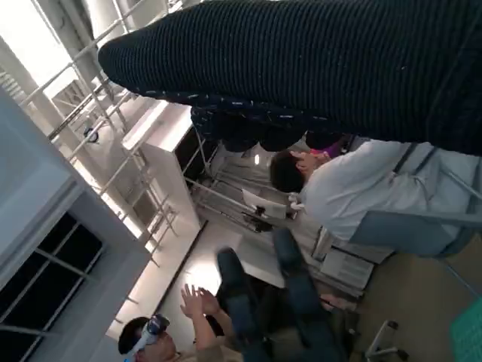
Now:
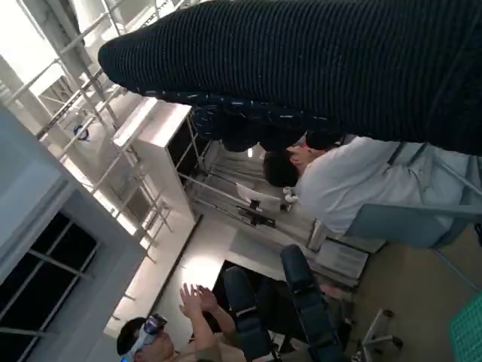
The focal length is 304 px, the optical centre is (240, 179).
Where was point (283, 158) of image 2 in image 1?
[288, 163]
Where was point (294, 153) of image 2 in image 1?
[300, 159]
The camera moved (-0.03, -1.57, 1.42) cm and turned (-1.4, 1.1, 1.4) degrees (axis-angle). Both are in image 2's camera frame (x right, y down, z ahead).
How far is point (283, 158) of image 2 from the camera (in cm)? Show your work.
In image 1: (288, 163)
Lens distortion: small
Without the rotation = (288, 163) rotated by (1.4, -1.1, -1.4) degrees = (282, 155)
Parallax in y = 155 − 158 = -3 px, too small to triangulate
Depth by eye ≈ 144.8 cm
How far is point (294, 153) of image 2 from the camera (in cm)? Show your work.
In image 1: (300, 159)
Lens distortion: small
Without the rotation = (300, 159) rotated by (1.4, -1.1, -1.4) degrees = (293, 150)
Parallax in y = 150 − 153 = -3 px, too small to triangulate
Depth by eye ≈ 148.0 cm
